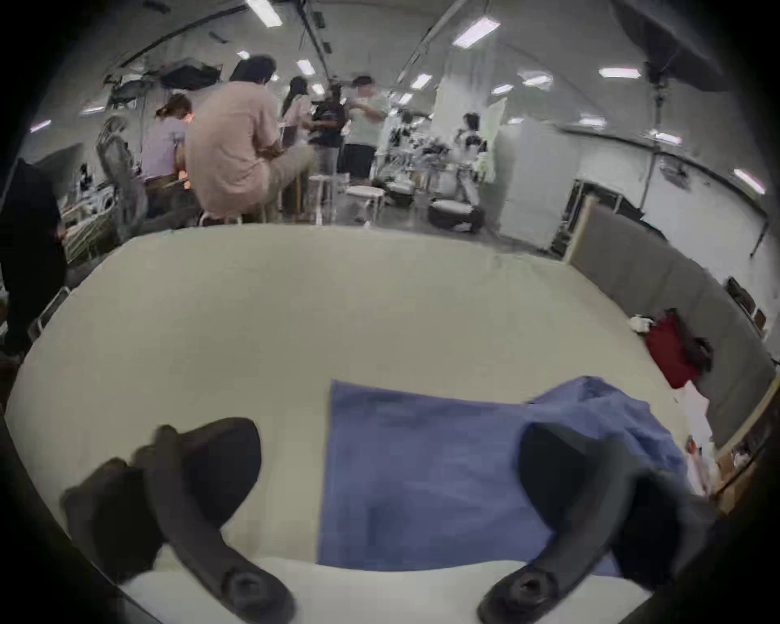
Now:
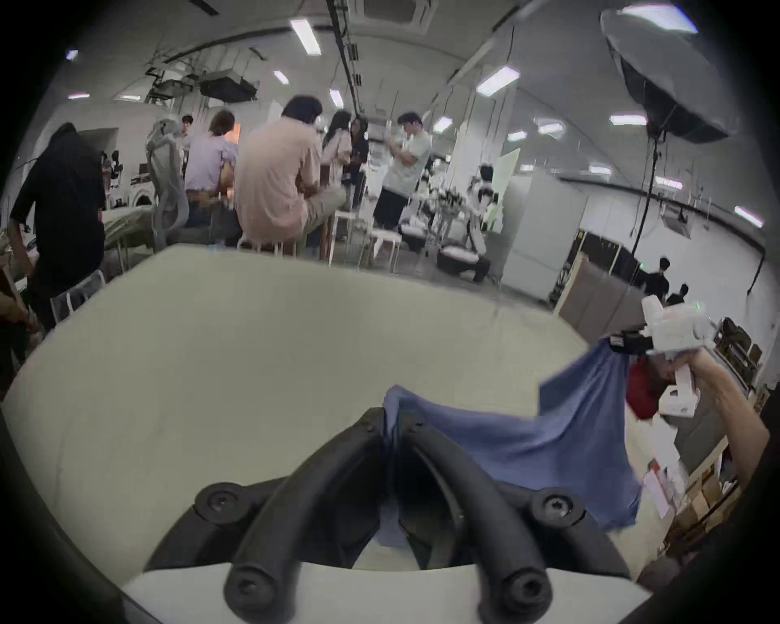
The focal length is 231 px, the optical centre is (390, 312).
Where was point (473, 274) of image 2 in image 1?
[469, 226]
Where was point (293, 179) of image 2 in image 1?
[247, 142]
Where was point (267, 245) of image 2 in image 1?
[232, 217]
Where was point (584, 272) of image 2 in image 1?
[596, 215]
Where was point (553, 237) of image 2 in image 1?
[550, 185]
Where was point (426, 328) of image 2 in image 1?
[412, 288]
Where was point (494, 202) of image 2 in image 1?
[483, 151]
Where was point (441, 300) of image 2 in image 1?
[431, 251]
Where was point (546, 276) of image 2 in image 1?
[546, 224]
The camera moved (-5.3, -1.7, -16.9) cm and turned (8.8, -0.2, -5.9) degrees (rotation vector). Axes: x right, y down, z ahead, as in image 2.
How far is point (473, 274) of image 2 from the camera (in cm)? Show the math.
In image 1: (469, 226)
Lens distortion: small
Corrected for the turn = (469, 226) rotated by (-8.8, 0.2, 5.9) degrees = (473, 272)
Shift in y = 272 - 274 = -2 px, too small to triangulate
Depth by eye ~ 287.0 cm
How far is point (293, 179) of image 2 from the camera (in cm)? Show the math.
In image 1: (247, 142)
Lens distortion: too large to triangulate
Depth by eye ~ 94.3 cm
